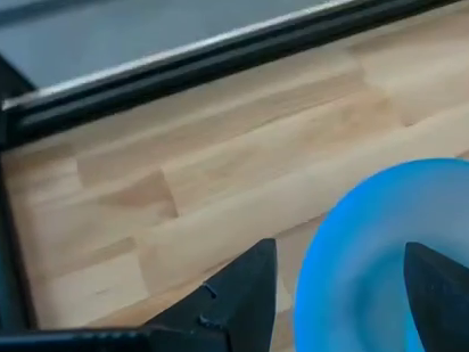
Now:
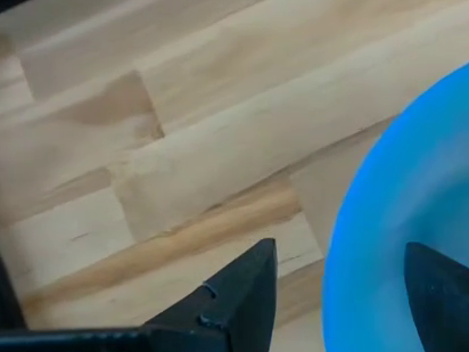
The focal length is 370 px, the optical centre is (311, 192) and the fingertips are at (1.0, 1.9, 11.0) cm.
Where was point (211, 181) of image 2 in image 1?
[210, 250]
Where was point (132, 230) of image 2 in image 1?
[147, 286]
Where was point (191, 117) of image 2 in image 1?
[199, 204]
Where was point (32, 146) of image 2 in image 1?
[76, 221]
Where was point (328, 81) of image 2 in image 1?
[295, 183]
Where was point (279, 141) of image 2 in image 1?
[260, 222]
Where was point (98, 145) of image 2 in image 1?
[128, 221]
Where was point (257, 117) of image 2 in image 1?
[246, 206]
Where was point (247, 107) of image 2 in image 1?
[239, 198]
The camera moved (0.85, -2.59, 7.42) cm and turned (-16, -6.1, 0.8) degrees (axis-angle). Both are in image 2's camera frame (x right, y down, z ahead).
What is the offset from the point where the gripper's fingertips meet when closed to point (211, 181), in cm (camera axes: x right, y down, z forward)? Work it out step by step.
Same point in image 1: (210, 250)
Lens distortion: small
Corrected for the turn = (210, 250) rotated by (16, 6.1, -0.8) degrees = (252, 147)
Parallax in x = 252 - 211 = 41 px
Pixels from centre = 252 - 311 = -59 px
Depth = (focal length · move right - pixels from centre · move ahead) / parallax = (370 · 0.85 - (-59) · 7.42) / 41 = (314.5 - (-437.78)) / 41 = 752.28 / 41 = 18.3 cm
Right of the camera = (x - centre x) · depth / focal length = (211 - 311) · 18.3 / 370 = -4.9 cm
Down from the camera = (y - centre y) · depth / focal length = (181 - 192) · 18.3 / 370 = -0.5 cm
Offset = (right, down, depth) - fingertips = (-4.9, -0.5, 18.3) - (1.0, 1.9, 11.0) = (-5.9, -2.4, 7.3) cm
Would closing now pinch that exact spot? no
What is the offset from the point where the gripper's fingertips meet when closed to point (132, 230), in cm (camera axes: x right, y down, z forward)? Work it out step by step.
Same point in image 1: (147, 286)
Lens distortion: small
Corrected for the turn = (147, 286) rotated by (16, 6.1, -0.8) degrees = (197, 181)
Parallax in x = 197 - 132 = 65 px
Pixels from centre = 197 - 311 = -114 px
Depth = (focal length · move right - pixels from centre · move ahead) / parallax = (370 · 0.85 - (-114) · 7.42) / 65 = (314.5 - (-845.88)) / 65 = 1160.38 / 65 = 17.9 cm
Right of the camera = (x - centre x) · depth / focal length = (132 - 311) · 17.9 / 370 = -8.7 cm
Down from the camera = (y - centre y) · depth / focal length = (230 - 192) · 17.9 / 370 = 1.8 cm
Offset = (right, down, depth) - fingertips = (-8.7, 1.8, 17.9) - (1.0, 1.9, 11.0) = (-9.7, -0.1, 6.9) cm
Would closing now pinch that exact spot? no
